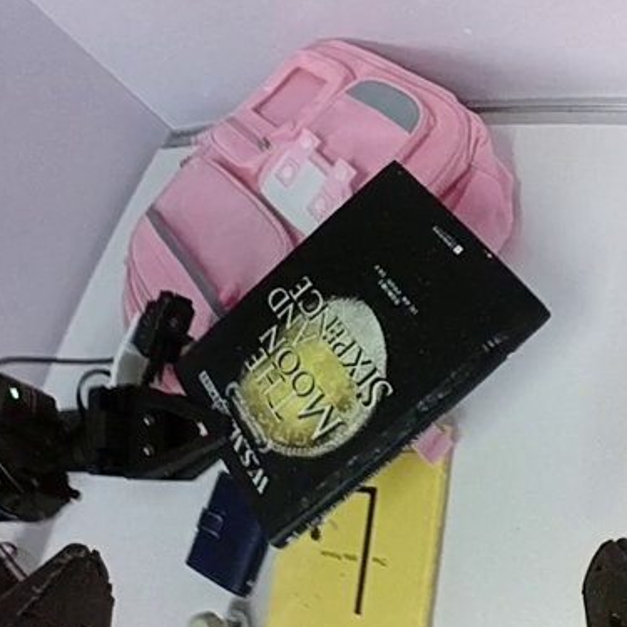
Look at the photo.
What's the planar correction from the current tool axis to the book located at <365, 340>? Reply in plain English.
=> It's 0.6 cm right and 9.3 cm down in the gripper's frame.
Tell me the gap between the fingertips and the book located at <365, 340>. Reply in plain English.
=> 25.3 cm, roughly.
